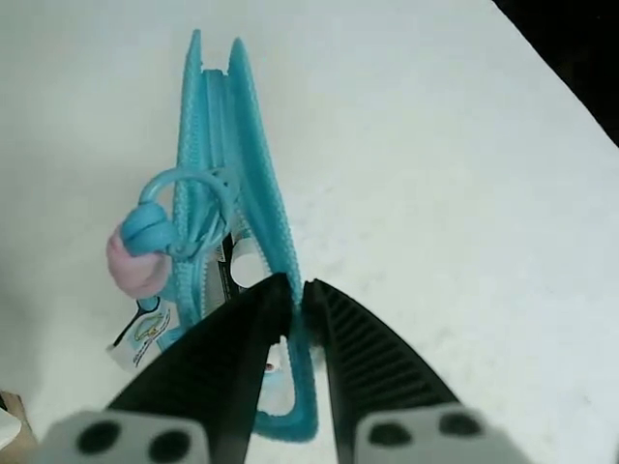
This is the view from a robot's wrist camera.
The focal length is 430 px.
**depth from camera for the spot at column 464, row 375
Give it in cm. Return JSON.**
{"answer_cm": 30.0}

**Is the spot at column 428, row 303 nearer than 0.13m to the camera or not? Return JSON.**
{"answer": false}

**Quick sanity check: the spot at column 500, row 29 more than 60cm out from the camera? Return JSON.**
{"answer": false}

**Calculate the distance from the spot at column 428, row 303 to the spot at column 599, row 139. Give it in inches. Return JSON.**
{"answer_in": 7.3}

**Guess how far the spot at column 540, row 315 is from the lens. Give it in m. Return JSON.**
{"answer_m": 0.312}

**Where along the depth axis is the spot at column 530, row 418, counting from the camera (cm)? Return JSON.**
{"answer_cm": 30.2}

